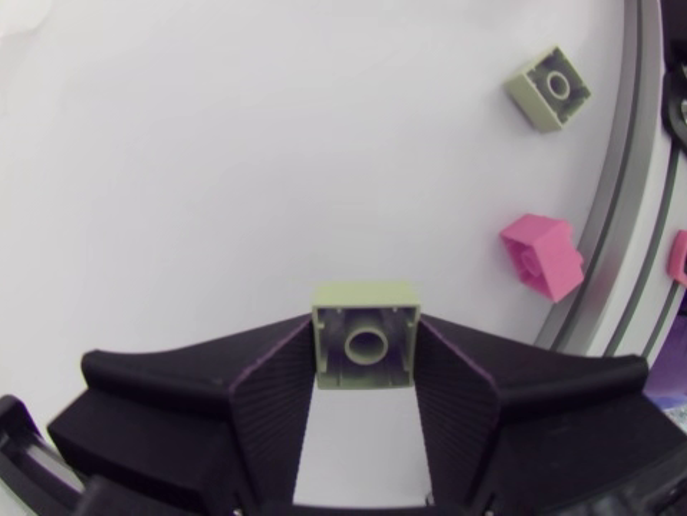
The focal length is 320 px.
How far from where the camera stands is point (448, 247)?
5.65 inches

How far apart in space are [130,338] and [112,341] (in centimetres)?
1.8

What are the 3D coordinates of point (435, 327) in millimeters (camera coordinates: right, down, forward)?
(23, 18, 80)

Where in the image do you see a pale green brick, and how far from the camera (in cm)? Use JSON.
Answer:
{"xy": [367, 333], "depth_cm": 10.0}

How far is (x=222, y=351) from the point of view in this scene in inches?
2.32

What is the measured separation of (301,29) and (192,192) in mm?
92

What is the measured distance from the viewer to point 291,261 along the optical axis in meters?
0.14

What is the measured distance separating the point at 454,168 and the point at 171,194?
0.439 ft

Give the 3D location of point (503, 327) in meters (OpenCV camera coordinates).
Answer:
(0.083, 0.038, 0.153)

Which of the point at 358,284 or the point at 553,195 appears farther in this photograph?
the point at 553,195

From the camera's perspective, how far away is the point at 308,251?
0.14 metres

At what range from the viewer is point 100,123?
0.13m

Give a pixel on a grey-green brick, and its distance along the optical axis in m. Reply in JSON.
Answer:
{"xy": [550, 88], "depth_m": 0.107}

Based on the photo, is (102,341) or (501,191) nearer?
(501,191)

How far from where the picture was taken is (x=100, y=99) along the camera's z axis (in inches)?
5.00

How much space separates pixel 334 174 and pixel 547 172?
0.11 m

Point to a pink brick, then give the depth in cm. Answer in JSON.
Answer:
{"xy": [543, 255], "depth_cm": 11.3}

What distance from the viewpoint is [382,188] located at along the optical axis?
0.14m

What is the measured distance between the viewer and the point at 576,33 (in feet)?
0.38

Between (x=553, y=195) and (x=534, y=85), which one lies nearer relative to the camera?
(x=534, y=85)

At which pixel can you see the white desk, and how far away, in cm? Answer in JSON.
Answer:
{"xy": [206, 172], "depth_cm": 13.7}
